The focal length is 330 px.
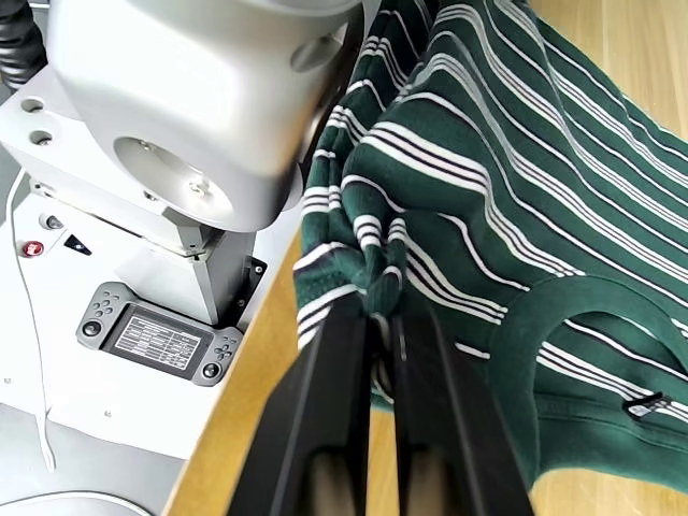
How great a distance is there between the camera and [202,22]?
10.3 cm

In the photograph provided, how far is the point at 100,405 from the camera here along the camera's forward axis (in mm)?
683

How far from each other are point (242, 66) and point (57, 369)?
847 mm

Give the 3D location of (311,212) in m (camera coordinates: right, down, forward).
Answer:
(-0.013, -0.021, 0.106)

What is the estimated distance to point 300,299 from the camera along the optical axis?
0.332 feet

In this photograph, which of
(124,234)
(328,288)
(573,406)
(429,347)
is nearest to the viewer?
(429,347)

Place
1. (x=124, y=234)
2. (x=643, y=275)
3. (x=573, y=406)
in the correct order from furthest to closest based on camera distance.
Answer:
(x=124, y=234) → (x=643, y=275) → (x=573, y=406)

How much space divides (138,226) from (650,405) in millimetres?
345

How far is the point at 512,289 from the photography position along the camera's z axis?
0.14 metres

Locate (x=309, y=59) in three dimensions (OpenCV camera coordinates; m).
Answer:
(-0.016, -0.081, 0.122)

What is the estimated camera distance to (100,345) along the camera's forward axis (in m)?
0.66

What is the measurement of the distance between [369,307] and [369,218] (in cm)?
3.2

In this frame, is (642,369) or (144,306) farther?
(144,306)

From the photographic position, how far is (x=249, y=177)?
14.1cm

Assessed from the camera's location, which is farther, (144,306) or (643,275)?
(144,306)

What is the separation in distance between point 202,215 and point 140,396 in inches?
26.90

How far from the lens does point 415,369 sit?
0.216ft

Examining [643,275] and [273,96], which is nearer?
[273,96]

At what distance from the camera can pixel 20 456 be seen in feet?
2.16

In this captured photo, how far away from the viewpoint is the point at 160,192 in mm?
190

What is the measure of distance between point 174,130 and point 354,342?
0.11 meters

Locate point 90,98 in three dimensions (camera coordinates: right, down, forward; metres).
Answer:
(-0.104, -0.071, 0.129)
